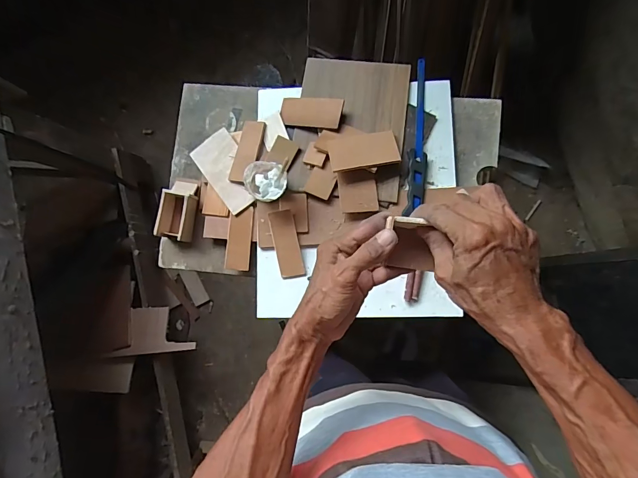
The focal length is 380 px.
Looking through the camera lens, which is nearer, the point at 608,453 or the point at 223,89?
the point at 608,453

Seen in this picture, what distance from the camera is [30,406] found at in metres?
0.652

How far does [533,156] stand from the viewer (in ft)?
3.630

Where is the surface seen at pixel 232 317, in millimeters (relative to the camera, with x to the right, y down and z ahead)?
(-281, 258, 1236)

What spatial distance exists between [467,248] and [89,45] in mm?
1508

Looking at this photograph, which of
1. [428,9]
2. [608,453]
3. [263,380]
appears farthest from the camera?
[428,9]

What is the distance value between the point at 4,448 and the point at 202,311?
68.4 centimetres

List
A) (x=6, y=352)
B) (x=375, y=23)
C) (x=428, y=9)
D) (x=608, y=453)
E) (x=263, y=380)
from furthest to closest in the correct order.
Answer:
(x=375, y=23) → (x=428, y=9) → (x=6, y=352) → (x=263, y=380) → (x=608, y=453)

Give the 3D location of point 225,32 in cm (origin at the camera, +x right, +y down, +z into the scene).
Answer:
(-31.8, -70.6, 129.0)

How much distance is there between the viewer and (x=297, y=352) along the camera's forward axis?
0.346 m

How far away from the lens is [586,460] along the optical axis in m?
0.271

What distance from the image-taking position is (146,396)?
1.190 metres

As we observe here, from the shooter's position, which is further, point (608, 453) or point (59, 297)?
point (59, 297)

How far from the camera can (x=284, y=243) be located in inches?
24.62

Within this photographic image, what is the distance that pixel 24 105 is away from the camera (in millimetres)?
845

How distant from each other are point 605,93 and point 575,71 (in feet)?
0.326

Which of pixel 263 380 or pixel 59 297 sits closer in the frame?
pixel 263 380

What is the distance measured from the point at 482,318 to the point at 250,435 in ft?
0.705

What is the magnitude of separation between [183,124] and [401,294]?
0.493 metres

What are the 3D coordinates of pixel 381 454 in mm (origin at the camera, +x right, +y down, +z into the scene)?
(57, 194, 341)

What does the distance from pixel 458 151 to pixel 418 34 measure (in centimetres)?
42.1

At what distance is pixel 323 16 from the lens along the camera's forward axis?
812 mm

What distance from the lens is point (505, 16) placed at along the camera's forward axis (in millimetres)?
848
